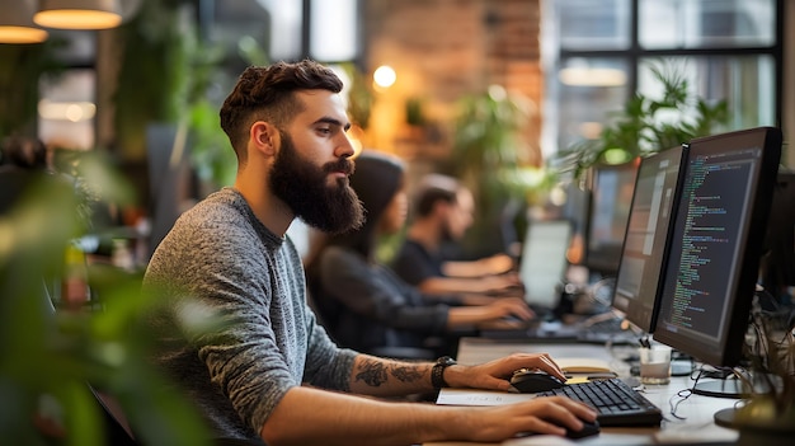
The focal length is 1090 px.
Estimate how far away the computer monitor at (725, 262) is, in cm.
157.8
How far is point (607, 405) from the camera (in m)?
1.676
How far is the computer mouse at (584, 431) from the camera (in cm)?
146.6
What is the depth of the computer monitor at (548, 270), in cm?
459.4
